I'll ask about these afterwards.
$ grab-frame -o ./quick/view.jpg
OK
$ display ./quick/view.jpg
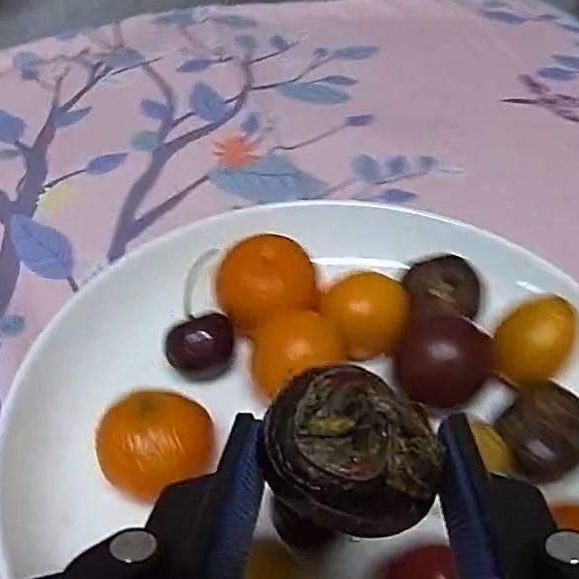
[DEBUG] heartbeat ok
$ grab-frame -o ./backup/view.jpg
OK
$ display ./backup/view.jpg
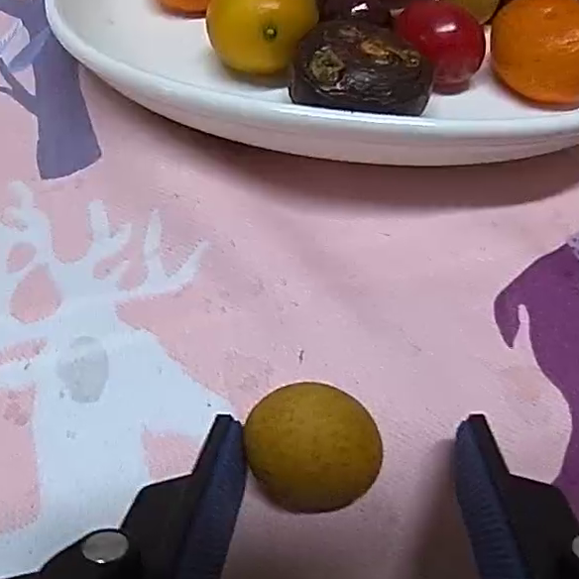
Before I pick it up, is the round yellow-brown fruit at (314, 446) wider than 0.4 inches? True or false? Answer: true
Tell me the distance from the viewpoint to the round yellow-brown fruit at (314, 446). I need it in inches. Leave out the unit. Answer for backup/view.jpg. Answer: 4.4
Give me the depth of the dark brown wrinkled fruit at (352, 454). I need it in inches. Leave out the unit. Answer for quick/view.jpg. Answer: 4.0
